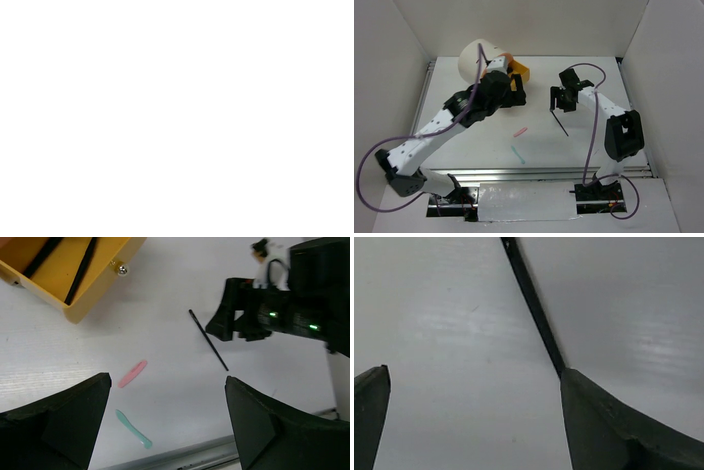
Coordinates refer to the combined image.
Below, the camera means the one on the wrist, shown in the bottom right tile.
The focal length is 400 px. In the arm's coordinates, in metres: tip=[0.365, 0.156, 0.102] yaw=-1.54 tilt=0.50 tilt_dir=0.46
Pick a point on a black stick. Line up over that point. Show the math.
Black stick: at (515, 257)
Spot straight below the gripper: (514, 299)
Gap right in the picture ≈ 0.001 m
Gap up in the picture ≈ 0.024 m
Picture right, in the arm's axes = (cos(yaw), sin(yaw)) = (cos(-1.54), sin(-1.54)) = (0.031, -1.000)
Picture up, in the arm's axes = (-sin(yaw), cos(yaw)) = (1.000, 0.031)
Move = gap right · picture right + gap up · picture up = 0.001 · (0.031, -1.000) + 0.024 · (1.000, 0.031) = (0.024, 0.000) m
New position = tip + move = (0.365, 0.156) + (0.024, 0.000) = (0.389, 0.156) m
Distance to move = √(0.024² + 0.000²) = 0.024 m
Already lined up (within 0.02 m)? 0.024 ≥ 0.02, so no
